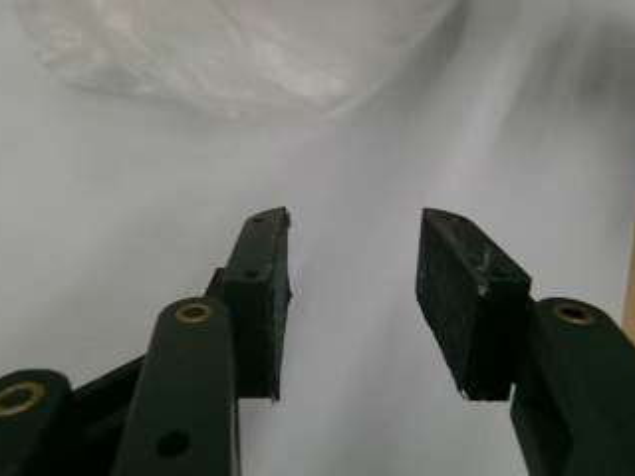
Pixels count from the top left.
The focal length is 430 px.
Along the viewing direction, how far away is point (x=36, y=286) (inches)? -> Approx. 5.2in
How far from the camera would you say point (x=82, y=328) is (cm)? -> Approx. 13.0cm
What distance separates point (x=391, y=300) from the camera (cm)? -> Approx. 16.7cm
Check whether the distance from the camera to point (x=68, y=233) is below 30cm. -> Yes
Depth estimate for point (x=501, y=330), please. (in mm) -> Approx. 73mm
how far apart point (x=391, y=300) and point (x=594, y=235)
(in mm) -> Approx. 123mm
